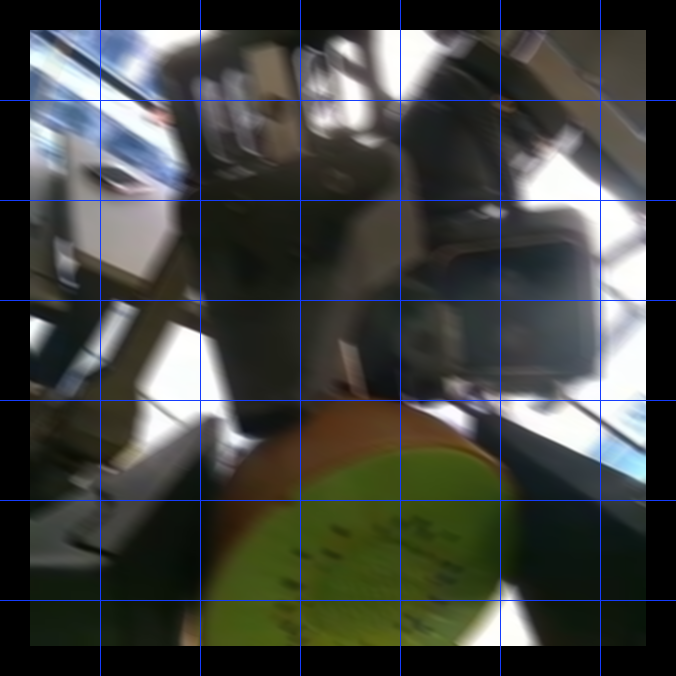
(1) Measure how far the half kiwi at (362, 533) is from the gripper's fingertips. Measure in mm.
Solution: 33 mm
